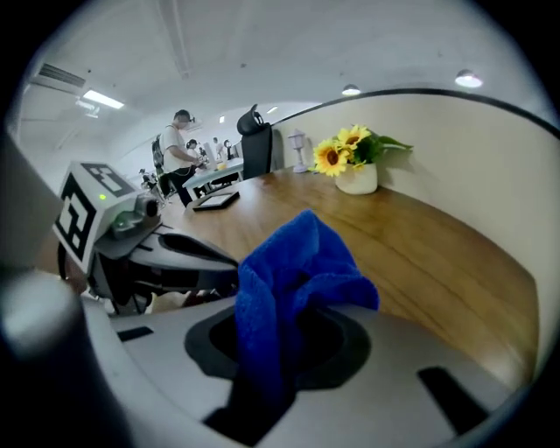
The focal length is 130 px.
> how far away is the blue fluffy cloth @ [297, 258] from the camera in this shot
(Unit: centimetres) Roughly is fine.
10 cm.
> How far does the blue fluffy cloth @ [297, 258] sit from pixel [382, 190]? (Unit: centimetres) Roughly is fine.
37 cm.
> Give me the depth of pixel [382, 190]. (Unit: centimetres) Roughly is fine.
31 cm.
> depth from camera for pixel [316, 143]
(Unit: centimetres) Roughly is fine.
50 cm.
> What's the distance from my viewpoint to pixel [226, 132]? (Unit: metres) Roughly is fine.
3.54 m.
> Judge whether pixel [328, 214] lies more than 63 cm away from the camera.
No.
